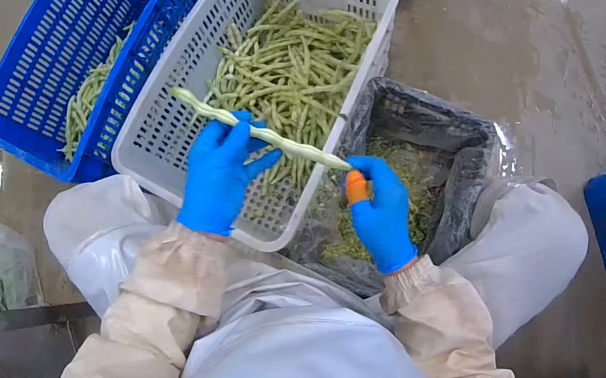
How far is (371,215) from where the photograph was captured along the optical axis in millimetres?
383

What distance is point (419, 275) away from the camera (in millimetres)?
373

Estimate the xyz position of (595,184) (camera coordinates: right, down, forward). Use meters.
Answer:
(0.682, 0.004, 0.645)

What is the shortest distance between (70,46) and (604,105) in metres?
1.495

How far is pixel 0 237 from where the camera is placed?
928 mm

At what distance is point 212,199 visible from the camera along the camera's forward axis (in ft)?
1.201

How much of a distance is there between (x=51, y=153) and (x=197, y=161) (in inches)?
28.59

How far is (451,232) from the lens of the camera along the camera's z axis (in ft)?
1.989

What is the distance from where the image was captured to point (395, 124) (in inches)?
29.93

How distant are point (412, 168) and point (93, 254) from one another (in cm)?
67.0

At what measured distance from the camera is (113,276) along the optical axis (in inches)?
16.93

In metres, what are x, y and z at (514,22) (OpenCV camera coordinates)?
(0.588, -0.452, 0.801)

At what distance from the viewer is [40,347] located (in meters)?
0.610

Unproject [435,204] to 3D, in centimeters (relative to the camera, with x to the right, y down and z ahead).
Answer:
(29.5, 3.7, 77.4)

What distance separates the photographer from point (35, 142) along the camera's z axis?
2.566 ft
